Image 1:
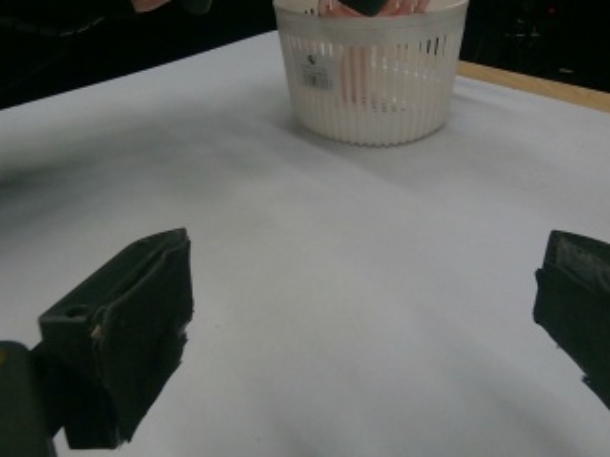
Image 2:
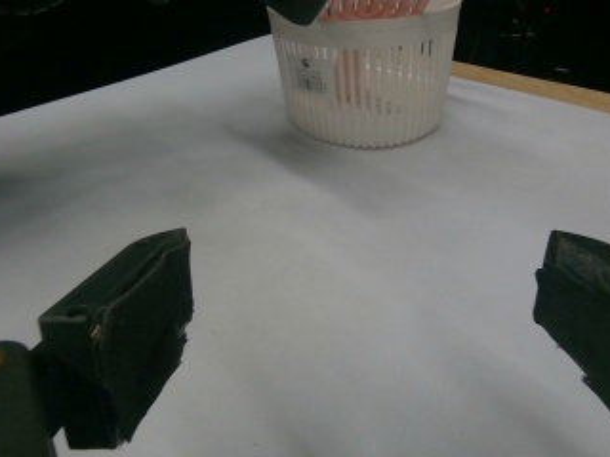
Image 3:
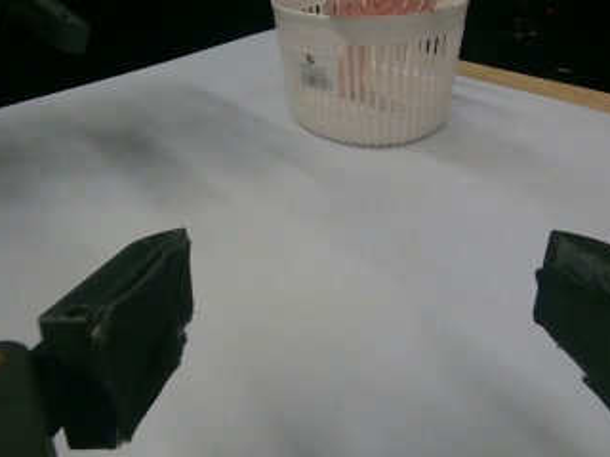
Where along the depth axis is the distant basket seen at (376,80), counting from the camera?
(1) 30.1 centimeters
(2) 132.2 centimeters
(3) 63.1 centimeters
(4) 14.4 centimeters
1
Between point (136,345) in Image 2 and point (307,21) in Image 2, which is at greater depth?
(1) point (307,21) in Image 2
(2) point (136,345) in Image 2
1
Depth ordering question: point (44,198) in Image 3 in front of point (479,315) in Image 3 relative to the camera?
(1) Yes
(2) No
2
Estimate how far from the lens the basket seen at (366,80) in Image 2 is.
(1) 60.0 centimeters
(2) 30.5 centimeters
2
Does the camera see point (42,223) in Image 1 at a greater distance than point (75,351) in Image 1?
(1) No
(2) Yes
2
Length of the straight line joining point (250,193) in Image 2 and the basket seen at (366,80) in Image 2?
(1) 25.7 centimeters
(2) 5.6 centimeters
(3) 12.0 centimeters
3
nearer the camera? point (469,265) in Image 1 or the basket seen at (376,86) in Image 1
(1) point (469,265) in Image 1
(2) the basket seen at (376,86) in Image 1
1
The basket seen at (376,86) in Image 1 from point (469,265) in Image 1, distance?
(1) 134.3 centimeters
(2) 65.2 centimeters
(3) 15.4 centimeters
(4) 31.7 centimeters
3
